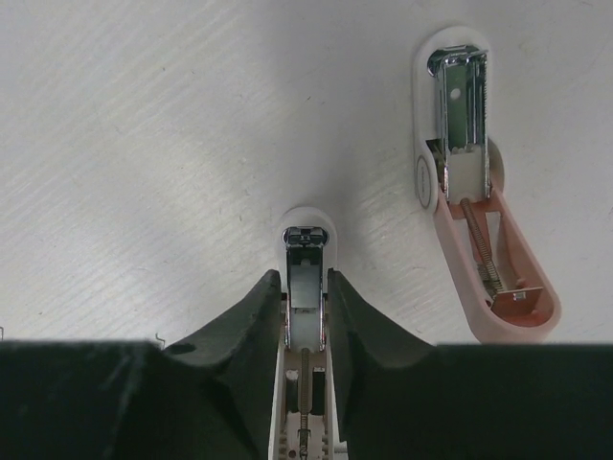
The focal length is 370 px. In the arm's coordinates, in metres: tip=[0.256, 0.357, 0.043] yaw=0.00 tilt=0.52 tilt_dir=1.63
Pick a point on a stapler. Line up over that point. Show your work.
Stapler: at (308, 225)
Where the gripper would land: (304, 273)
Gap right in the image ≈ 0.001 m
Gap up in the image ≈ 0.016 m
Image right, in the arm's axes = (cos(yaw), sin(yaw)) = (cos(0.00), sin(0.00)) = (1.000, 0.000)
Image up, in the arm's axes = (-sin(yaw), cos(yaw)) = (0.000, 1.000)
Move = gap right × image right + gap up × image up = 0.001 × (1.000, 0.000) + 0.016 × (0.000, 1.000) = (0.001, 0.016) m
New position = tip + move = (0.256, 0.357) + (0.001, 0.016) = (0.257, 0.373) m
Distance to move = √(0.001² + 0.016²) = 0.016 m
Lined up to begin with (within 0.02 m)? 0.016 < 0.02, so yes
